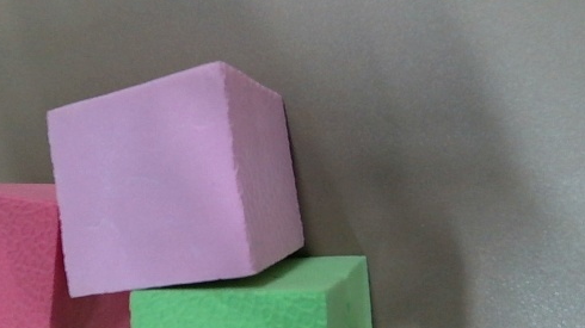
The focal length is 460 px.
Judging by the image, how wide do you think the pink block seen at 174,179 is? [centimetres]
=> Probably around 5.5 cm.
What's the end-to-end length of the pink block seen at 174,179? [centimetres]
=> It's about 7.8 cm long.
